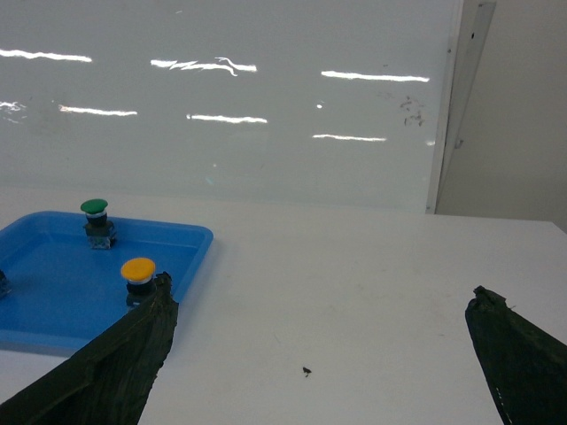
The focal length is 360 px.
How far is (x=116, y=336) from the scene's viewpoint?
7.6 cm

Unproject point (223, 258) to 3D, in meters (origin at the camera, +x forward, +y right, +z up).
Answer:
(0.557, -0.103, -0.062)

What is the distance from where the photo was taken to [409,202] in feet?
2.441

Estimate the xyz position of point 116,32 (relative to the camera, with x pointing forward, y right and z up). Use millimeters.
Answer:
(688, -337, 367)

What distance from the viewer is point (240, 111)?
71.4 centimetres

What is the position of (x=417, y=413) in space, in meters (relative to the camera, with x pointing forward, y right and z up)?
(0.359, 0.132, -0.199)

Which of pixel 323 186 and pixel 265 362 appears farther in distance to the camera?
pixel 323 186

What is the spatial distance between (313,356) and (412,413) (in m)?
0.117

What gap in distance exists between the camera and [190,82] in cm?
70.5

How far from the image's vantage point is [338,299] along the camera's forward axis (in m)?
0.497

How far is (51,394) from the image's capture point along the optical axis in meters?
0.061

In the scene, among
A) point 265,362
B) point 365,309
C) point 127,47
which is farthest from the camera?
point 127,47

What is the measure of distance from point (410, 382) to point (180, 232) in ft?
1.294

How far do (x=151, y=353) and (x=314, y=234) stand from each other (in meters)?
0.559

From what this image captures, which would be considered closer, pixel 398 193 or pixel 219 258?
pixel 219 258

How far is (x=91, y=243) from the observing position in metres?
0.549

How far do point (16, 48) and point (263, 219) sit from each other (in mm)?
600

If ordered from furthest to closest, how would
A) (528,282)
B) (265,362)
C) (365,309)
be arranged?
1. (528,282)
2. (365,309)
3. (265,362)

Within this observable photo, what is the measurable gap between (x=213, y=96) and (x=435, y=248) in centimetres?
51.4

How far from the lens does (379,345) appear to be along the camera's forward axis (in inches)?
16.95

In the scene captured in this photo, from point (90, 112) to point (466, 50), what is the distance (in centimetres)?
75.0

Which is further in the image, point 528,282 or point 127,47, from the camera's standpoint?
point 127,47

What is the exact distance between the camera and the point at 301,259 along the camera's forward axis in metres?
0.572
